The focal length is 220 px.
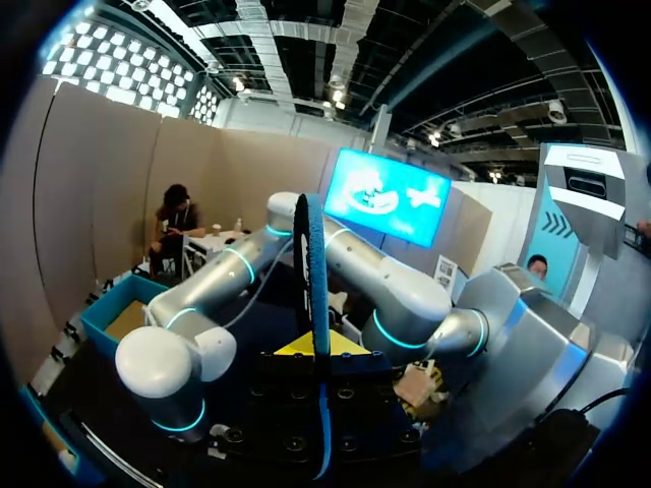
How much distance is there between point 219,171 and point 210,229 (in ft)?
2.49

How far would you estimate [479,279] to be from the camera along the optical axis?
17.15 inches

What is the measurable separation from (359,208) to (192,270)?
164.2 centimetres

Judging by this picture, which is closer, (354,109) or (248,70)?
(248,70)

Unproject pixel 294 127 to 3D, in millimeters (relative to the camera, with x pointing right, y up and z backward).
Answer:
(-1105, 4533, -7075)

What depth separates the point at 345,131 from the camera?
7143mm

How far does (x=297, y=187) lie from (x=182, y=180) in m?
1.44

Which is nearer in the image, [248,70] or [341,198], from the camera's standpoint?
[341,198]

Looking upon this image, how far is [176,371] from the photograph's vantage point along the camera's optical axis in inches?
5.91

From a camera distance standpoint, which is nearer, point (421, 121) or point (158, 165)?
point (158, 165)

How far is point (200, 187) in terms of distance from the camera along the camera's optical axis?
234.5 cm

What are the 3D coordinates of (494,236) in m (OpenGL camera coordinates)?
(2.337, 0.173, -2.263)

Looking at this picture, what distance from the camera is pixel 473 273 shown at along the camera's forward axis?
246.6 cm

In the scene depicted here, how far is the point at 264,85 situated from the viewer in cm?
597.1

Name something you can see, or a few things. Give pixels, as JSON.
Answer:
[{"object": "insole", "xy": [313, 264]}]

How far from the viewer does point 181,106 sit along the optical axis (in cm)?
433.2

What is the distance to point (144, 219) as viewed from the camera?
1820 millimetres

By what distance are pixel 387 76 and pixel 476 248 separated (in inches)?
198.94
